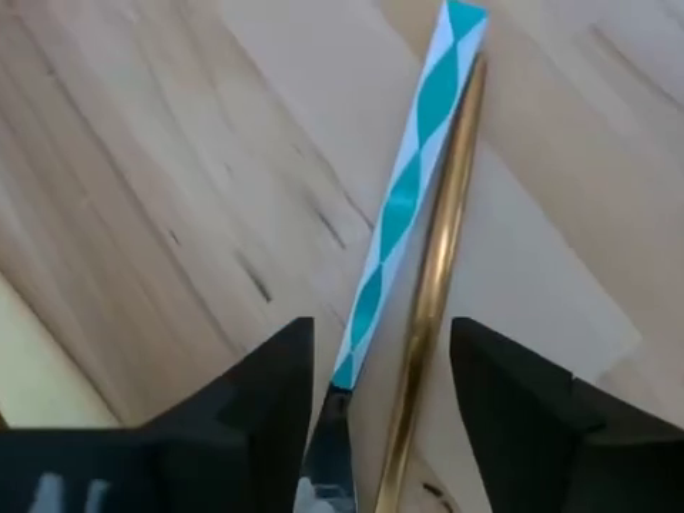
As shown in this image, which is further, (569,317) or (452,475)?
(569,317)

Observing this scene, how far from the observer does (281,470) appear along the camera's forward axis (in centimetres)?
3.4

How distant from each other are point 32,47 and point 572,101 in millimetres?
184

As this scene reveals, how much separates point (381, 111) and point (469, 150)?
3.2cm

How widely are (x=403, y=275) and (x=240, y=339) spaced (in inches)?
2.08

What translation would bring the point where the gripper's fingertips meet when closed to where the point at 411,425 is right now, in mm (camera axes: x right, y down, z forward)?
(9, 28, 19)

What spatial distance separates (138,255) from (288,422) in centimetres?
10.1

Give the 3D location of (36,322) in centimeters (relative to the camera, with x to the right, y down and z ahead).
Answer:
(-9.2, 2.0, 13.6)

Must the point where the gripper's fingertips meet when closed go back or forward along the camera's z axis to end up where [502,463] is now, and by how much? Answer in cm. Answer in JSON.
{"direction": "back", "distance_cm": 5.3}

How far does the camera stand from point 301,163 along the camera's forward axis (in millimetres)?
148

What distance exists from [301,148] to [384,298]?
5.5 cm

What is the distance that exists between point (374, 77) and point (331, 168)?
0.036 m

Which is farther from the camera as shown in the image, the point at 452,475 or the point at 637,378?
the point at 637,378

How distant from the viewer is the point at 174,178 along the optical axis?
0.146 metres

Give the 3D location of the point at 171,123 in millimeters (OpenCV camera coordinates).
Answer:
(-56, -44, 150)

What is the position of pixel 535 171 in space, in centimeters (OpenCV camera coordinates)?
(6.1, -2.7, 14.5)

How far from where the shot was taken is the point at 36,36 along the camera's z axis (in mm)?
157

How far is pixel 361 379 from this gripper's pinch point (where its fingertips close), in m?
0.029

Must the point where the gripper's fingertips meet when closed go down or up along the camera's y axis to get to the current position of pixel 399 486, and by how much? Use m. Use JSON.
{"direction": "down", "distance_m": 0.045}

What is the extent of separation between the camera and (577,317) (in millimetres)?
135

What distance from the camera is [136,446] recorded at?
3.4 centimetres

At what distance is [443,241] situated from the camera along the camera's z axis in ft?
0.454

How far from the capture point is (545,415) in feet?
0.201

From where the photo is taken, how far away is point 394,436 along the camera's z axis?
0.422 ft
